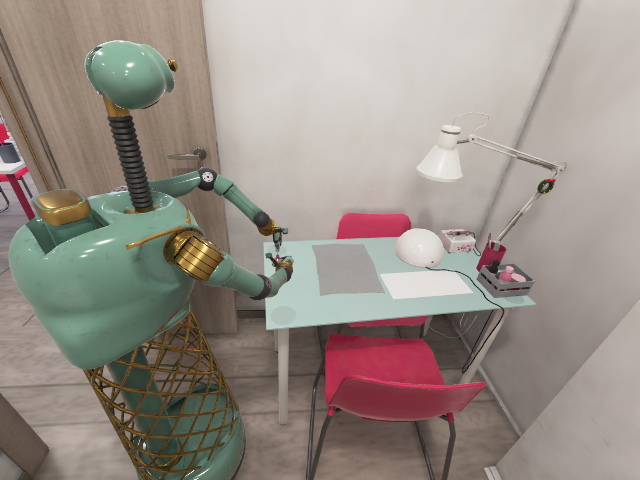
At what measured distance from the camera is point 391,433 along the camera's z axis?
4.562 ft

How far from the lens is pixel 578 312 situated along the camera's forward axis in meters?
1.14

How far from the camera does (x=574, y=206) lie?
1163mm

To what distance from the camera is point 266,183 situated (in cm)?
145.4

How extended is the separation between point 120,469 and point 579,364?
1.86m

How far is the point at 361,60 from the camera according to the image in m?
1.21

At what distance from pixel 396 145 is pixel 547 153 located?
25.07 inches

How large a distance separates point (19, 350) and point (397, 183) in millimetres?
2220

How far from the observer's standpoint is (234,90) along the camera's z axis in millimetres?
1227

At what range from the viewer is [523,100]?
4.434ft

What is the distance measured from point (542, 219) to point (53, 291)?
1.66 m

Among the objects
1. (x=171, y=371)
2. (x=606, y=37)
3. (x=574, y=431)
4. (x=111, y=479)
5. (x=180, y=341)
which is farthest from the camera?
(x=180, y=341)

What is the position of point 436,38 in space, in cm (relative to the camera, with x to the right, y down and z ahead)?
(46.6, -80.6, 119.2)

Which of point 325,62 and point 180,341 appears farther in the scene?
point 180,341

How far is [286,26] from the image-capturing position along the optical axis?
112.8 cm

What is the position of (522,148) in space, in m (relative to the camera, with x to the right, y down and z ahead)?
(0.968, -0.437, 1.423)

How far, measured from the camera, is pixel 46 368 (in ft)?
5.07

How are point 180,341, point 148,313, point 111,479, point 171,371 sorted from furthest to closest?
1. point 180,341
2. point 111,479
3. point 171,371
4. point 148,313

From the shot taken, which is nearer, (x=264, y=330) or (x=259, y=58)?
(x=259, y=58)

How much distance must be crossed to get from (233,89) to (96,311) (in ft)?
3.27

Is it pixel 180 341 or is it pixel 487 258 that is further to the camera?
pixel 180 341

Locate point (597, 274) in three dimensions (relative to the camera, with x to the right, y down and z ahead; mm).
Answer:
(1002, 125, 1075)

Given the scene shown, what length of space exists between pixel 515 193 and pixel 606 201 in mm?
430
